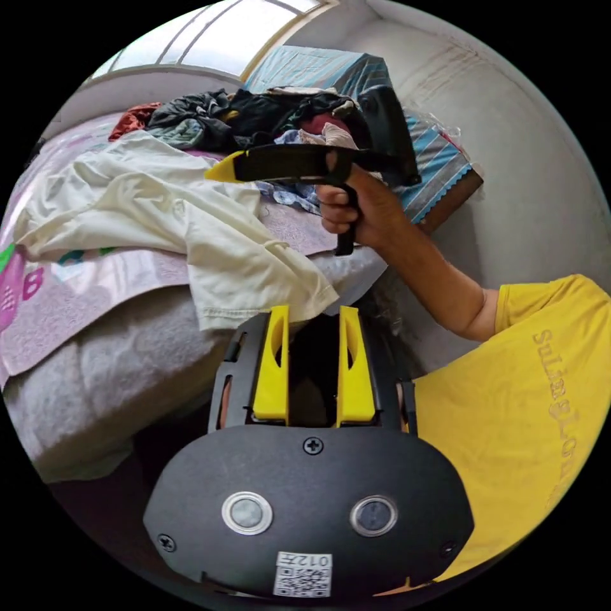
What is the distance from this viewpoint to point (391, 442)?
4.6 centimetres

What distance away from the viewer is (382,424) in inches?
2.28

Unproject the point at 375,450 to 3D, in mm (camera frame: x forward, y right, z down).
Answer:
(45, 22, 45)

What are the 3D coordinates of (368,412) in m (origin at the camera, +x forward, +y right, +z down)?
(0.063, 0.024, 0.040)

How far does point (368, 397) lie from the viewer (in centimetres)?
6.8

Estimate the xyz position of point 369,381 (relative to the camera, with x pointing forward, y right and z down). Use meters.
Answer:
(0.074, 0.027, 0.031)

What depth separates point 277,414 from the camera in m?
0.06

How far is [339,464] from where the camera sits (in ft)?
0.14

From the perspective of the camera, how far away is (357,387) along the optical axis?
0.237 feet

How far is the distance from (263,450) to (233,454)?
0.034 feet

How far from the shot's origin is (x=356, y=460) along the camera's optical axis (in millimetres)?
43

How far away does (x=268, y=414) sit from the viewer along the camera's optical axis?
0.205ft

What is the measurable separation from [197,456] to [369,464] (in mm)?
56

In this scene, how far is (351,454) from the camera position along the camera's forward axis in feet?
0.15
